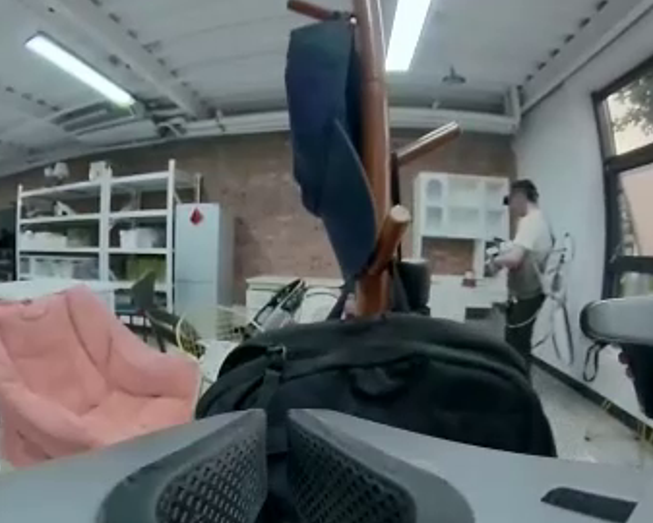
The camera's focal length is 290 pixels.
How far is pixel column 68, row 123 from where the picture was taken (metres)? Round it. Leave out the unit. 2.60
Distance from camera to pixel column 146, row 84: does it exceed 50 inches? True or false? True
